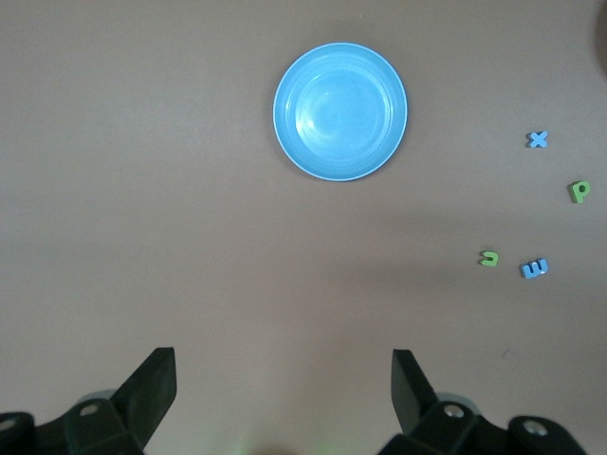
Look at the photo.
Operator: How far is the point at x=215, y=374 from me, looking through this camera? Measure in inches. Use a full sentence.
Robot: The point at x=215, y=374 sits 26 inches from the camera.
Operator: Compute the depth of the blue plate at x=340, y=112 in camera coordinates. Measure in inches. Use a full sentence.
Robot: From the viewpoint of this photo, the blue plate at x=340, y=112 is 22 inches away.
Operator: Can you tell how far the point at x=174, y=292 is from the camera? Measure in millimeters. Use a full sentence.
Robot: Looking through the camera, the point at x=174, y=292 is about 631 millimeters away.
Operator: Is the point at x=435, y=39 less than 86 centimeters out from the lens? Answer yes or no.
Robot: yes
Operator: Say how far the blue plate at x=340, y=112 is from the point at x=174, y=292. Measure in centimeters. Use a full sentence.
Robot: Between the blue plate at x=340, y=112 and the point at x=174, y=292, the distance is 41 centimeters.
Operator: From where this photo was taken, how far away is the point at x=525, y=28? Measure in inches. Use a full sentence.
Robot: The point at x=525, y=28 is at a depth of 21 inches.
